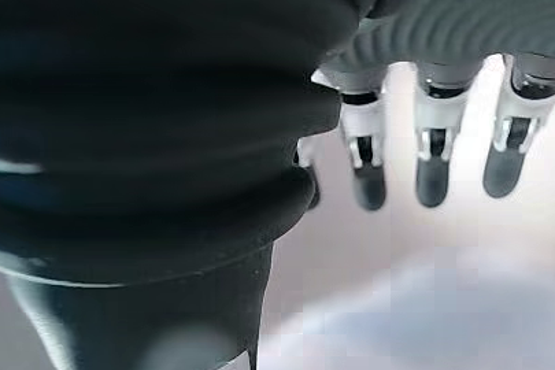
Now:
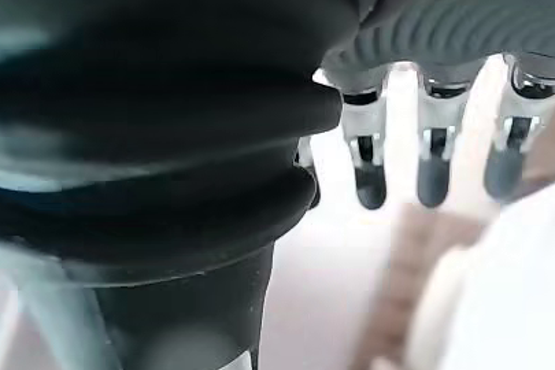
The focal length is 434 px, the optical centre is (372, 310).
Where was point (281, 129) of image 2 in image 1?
on the gripper
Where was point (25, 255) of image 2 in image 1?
on the gripper
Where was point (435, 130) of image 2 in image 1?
on the gripper
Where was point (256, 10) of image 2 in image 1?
on the gripper
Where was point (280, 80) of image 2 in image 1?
on the gripper
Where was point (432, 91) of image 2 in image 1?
on the gripper
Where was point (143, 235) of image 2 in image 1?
on the gripper
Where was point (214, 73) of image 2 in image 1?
on the gripper
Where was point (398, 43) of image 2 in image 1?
on the gripper
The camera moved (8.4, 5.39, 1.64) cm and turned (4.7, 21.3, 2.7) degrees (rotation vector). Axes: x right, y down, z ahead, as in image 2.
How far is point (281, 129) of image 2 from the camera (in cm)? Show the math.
In image 1: it moves with the camera, so can't triangulate
Depth by eye ≈ 5.7 cm
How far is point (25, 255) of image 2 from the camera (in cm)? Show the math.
In image 1: it moves with the camera, so can't triangulate
Depth by eye ≈ 4.8 cm
